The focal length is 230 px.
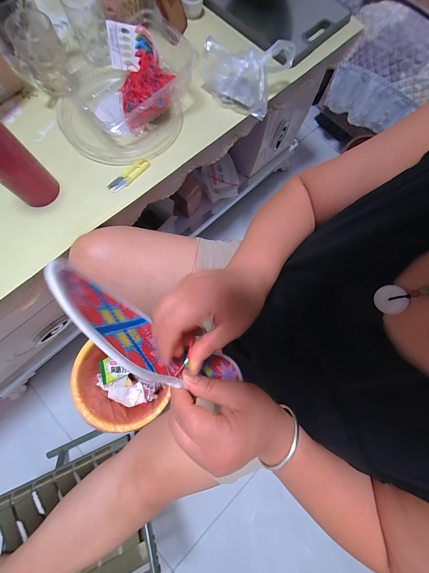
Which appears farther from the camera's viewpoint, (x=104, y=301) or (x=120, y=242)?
(x=120, y=242)

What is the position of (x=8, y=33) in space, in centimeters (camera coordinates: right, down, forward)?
(-35.6, -43.6, 39.0)

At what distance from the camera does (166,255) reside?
382mm

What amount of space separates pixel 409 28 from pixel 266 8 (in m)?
0.50

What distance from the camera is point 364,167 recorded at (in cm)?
24.7

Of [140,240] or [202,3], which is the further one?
[202,3]

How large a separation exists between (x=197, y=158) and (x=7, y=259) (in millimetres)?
404

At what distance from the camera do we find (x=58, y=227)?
1.367 ft

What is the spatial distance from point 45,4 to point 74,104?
31.7cm

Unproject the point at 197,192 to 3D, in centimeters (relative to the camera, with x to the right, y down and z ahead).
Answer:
(-5.8, -30.9, 74.6)

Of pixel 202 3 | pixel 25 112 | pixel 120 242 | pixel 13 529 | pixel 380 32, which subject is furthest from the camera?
pixel 380 32

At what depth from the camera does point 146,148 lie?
0.45 meters

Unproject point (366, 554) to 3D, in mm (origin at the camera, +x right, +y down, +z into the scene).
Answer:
(155, 274, 232)

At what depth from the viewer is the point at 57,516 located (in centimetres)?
45.8

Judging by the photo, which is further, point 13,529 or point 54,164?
point 13,529

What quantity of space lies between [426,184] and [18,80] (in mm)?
726

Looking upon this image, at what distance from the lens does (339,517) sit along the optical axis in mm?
232

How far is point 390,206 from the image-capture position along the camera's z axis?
209 mm

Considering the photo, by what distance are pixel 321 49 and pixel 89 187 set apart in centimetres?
65.9

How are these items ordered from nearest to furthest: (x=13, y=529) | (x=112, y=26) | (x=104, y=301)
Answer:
1. (x=104, y=301)
2. (x=112, y=26)
3. (x=13, y=529)

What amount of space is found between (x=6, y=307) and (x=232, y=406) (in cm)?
43.7

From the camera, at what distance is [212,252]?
423 millimetres

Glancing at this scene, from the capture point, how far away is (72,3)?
516 mm
